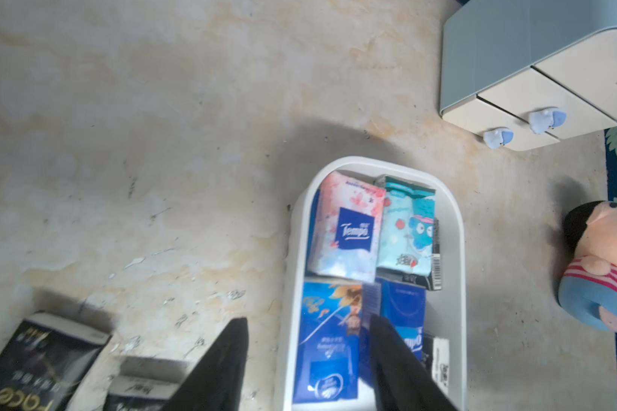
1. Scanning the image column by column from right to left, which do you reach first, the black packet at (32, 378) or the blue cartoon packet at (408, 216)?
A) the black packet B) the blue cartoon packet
B
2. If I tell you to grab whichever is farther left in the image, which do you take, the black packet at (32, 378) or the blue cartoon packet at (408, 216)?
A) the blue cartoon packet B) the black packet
B
